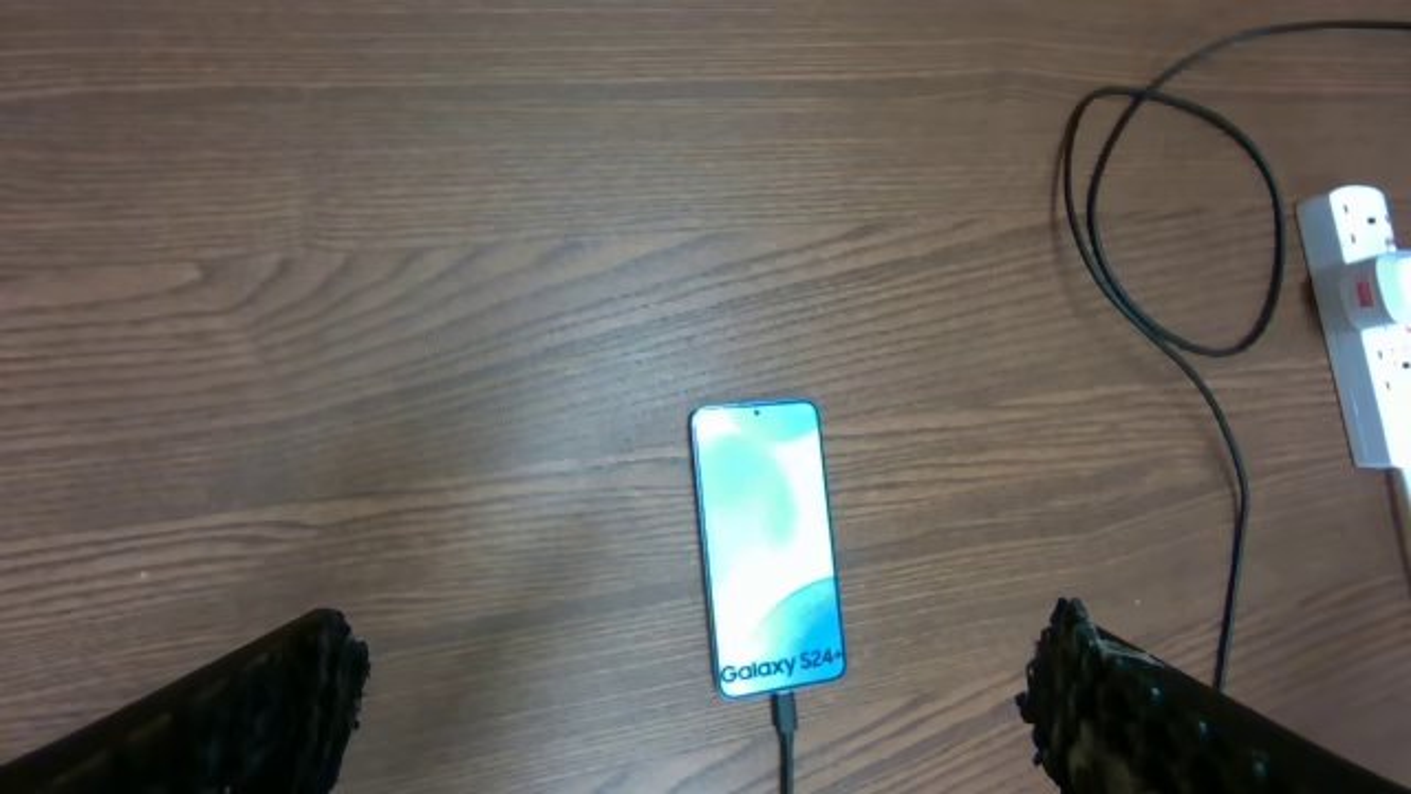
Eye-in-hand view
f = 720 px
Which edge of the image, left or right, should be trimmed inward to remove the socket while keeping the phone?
right
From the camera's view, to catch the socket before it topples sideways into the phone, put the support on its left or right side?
left
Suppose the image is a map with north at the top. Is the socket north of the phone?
yes
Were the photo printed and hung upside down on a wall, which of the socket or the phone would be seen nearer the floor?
the socket
